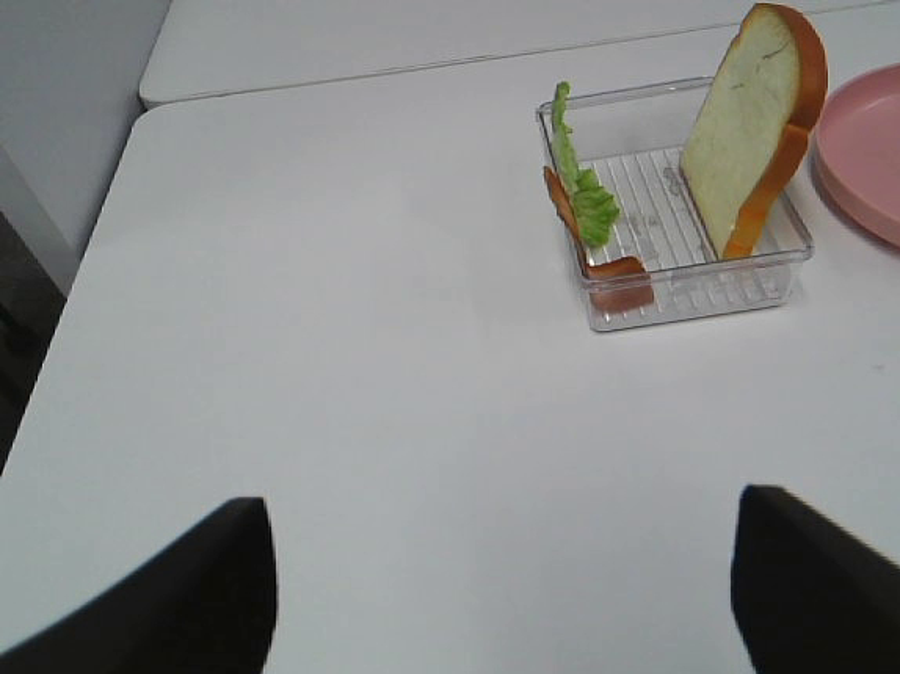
Input: After the wrist spins the camera 180 degrees about its viewing axis, where does the lettuce leaf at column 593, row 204 appear, left or right?
Output: Left.
Input: To push the lettuce leaf out of the shot without it ever being centred, should the camera turn left or right?
Output: Left.
